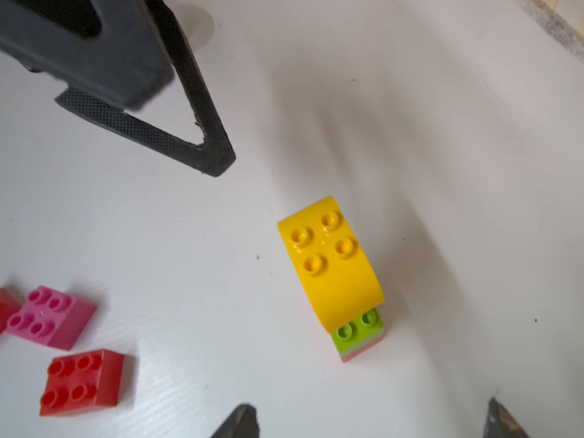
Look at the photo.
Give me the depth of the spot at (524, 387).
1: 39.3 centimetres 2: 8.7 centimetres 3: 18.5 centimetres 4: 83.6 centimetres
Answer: 3
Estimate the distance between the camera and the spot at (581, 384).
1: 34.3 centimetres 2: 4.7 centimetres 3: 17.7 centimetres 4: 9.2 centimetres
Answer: 3
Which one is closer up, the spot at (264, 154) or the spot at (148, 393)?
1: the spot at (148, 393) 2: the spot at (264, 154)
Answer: 1
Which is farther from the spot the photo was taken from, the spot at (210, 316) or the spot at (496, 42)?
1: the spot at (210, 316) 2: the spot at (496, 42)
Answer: 2
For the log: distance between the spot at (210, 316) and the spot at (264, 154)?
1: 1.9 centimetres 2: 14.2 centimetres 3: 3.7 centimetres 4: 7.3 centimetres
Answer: 2
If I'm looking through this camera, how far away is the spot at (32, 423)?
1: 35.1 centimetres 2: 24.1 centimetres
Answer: 2
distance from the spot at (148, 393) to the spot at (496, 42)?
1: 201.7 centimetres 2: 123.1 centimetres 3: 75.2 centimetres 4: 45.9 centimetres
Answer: 4
